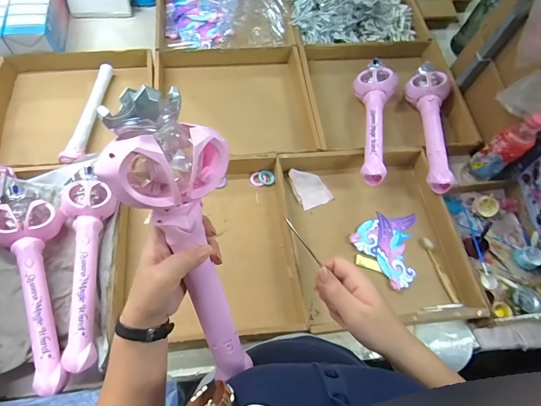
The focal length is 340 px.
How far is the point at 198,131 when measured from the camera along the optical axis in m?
0.29

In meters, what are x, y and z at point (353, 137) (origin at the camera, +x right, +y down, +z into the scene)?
(0.200, -0.162, 0.860)

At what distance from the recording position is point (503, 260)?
0.79 meters

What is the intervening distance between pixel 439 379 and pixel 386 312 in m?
0.07

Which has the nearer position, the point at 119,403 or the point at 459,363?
the point at 119,403

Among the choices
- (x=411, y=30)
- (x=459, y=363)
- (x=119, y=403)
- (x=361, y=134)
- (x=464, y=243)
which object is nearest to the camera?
(x=119, y=403)

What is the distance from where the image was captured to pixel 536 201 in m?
0.79

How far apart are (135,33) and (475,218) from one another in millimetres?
997

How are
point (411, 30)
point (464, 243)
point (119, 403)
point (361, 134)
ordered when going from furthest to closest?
point (411, 30) → point (361, 134) → point (464, 243) → point (119, 403)

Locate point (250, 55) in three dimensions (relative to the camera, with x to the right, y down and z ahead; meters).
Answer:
(-0.056, -0.394, 0.903)

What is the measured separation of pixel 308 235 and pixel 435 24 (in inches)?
32.71

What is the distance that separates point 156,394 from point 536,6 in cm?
83.2

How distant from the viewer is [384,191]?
31.07 inches

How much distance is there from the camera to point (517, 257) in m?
0.79

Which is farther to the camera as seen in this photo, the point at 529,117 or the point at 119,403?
the point at 529,117

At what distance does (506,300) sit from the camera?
742mm

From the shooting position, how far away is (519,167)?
83.3cm

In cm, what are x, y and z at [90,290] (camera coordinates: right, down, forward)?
(-31.2, 15.0, 55.7)

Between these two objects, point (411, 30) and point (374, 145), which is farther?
point (411, 30)

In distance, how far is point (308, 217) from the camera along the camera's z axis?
77.0 centimetres

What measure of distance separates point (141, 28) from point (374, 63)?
0.65 metres

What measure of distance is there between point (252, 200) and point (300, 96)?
32.1cm

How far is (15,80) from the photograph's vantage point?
80.9 cm
